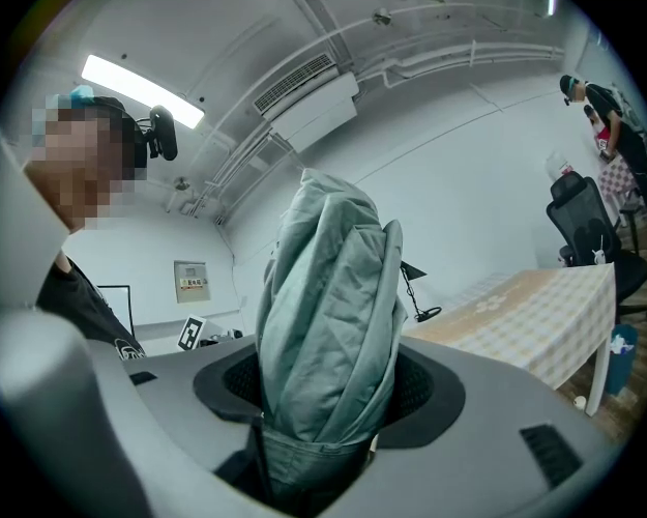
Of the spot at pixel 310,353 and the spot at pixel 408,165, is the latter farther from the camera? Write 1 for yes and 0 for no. 1
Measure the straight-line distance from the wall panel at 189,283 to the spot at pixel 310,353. It comes to 2.37 meters.
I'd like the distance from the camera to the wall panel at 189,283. The wall panel at 189,283 sits about 1.67 meters away.
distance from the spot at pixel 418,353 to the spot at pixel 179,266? I'd say 2.47 meters.
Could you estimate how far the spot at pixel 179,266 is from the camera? 1.62 meters, roughly.
